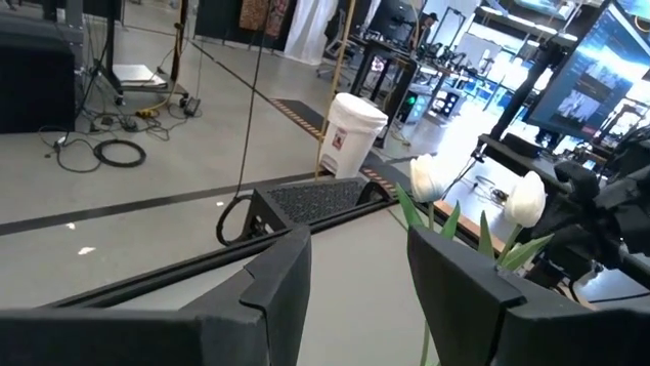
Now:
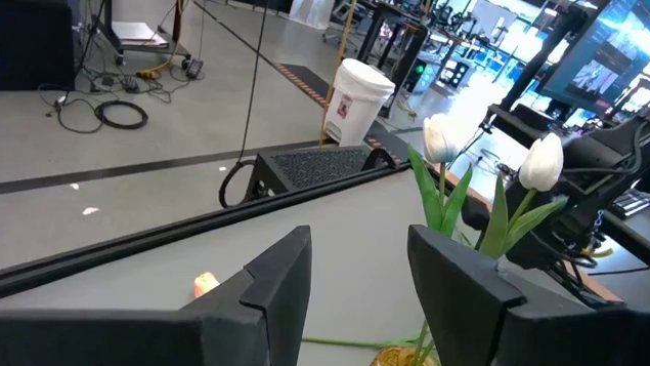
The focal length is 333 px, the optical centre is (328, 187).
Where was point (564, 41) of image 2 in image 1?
[548, 71]
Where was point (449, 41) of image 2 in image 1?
[439, 73]
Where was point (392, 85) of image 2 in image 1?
[385, 117]
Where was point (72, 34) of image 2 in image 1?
[74, 78]
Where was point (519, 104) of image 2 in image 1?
[508, 133]
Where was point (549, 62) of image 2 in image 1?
[535, 89]
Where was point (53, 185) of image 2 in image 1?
[50, 225]
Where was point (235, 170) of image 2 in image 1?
[233, 205]
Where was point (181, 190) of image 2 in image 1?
[178, 226]
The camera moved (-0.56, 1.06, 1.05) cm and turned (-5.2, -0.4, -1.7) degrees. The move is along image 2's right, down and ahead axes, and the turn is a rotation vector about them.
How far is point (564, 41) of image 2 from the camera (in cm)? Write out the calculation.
In image 1: (548, 71)
Lens distortion: small
Corrected for the turn = (548, 71) rotated by (5.2, 0.4, 1.7) degrees = (563, 42)
Shift in x = 563 - 564 = -1 px, too small to triangulate
Depth ~ 114.1 cm
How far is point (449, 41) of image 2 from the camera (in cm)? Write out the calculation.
In image 1: (439, 73)
Lens distortion: small
Corrected for the turn = (439, 73) rotated by (5.2, 0.4, 1.7) degrees = (450, 41)
Shift in x = 450 - 449 = 1 px, too small to triangulate
Depth ~ 442.1 cm
